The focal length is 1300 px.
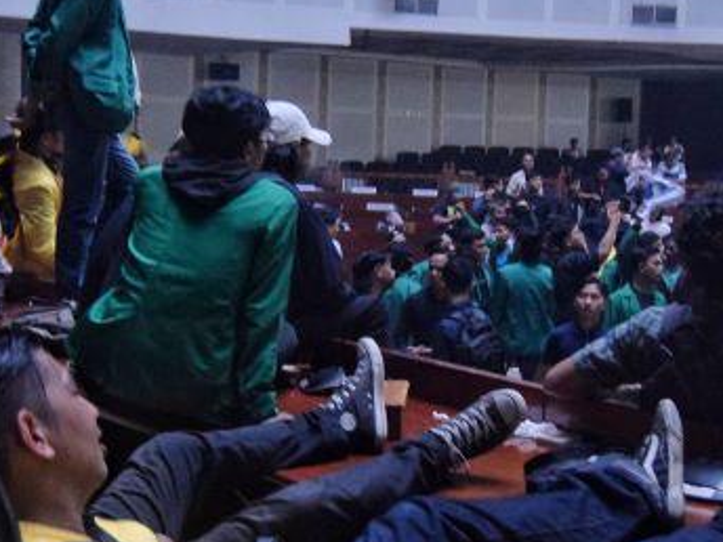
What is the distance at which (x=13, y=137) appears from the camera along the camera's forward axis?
472 cm

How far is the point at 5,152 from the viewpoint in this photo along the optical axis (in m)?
4.69

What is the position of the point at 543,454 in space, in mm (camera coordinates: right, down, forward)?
(414, 418, 2933)

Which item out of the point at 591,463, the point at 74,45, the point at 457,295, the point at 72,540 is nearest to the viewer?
the point at 72,540

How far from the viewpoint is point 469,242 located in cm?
736

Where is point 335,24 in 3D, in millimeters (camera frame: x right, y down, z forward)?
(-350, -3351, 17652)

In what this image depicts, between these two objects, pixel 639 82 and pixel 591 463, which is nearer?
pixel 591 463

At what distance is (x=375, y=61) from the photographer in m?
22.1

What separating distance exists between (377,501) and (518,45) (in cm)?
1760

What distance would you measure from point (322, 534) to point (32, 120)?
7.81ft

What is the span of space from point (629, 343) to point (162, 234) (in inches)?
43.4

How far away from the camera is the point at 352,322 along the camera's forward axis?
381 cm

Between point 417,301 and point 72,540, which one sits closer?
point 72,540

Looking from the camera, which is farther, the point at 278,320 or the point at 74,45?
the point at 74,45

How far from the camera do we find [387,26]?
59.3ft

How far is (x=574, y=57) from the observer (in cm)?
2166

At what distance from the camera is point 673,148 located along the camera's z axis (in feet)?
68.3

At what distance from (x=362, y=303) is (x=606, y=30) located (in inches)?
613

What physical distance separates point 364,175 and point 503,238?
8.33 m

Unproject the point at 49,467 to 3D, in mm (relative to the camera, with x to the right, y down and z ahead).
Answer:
(-415, 262, 1759)

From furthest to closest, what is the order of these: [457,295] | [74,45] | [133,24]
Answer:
[133,24] → [457,295] → [74,45]

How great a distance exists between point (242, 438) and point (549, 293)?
423 cm

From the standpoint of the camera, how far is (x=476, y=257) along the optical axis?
718 centimetres
